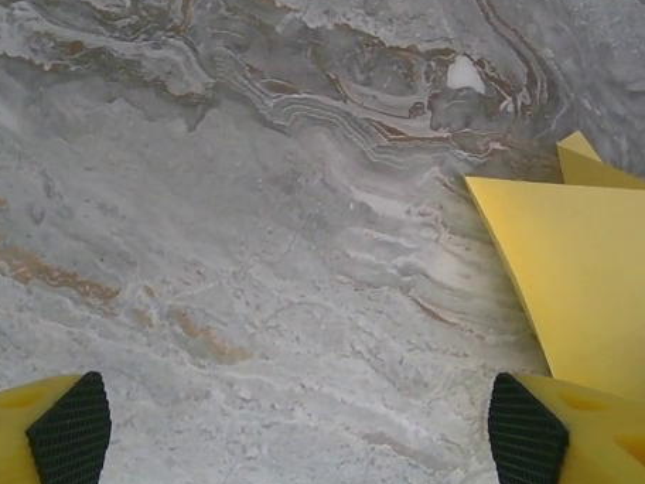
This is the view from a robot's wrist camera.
camera range to the paper plane at 589,280 ... 23.5 cm
the paper plane at 589,280 offset left or right ... right by 12.4 cm
